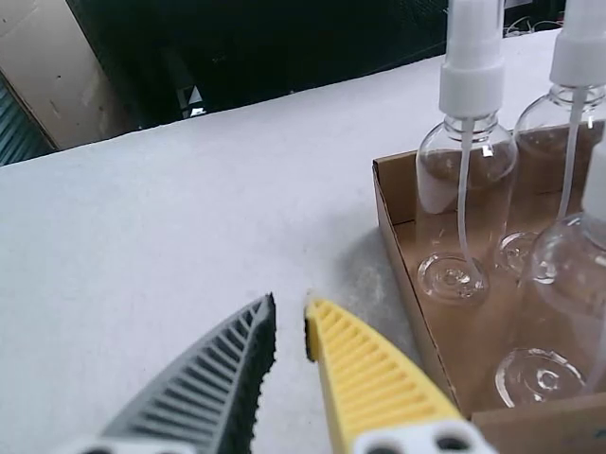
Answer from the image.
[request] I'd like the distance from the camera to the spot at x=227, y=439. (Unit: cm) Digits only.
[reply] 8.1
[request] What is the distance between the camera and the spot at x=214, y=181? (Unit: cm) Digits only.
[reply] 45.0
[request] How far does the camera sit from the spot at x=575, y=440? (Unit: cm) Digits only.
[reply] 18.9
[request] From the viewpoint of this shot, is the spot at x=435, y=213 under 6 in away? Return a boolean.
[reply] False
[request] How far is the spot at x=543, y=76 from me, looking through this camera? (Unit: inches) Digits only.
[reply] 19.6
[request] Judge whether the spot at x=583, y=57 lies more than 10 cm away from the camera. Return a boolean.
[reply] True
